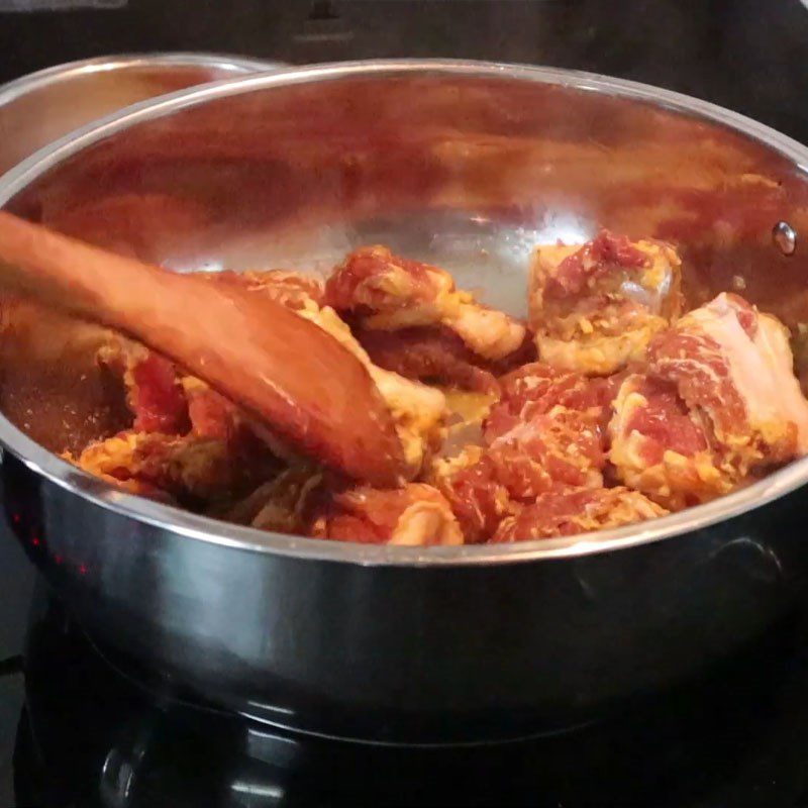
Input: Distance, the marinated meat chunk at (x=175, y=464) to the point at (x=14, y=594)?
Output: About 6.5 centimetres apart.
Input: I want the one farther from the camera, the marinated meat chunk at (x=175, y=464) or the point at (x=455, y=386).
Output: I think the point at (x=455, y=386).
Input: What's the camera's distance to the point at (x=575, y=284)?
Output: Looks like 58.2 centimetres.
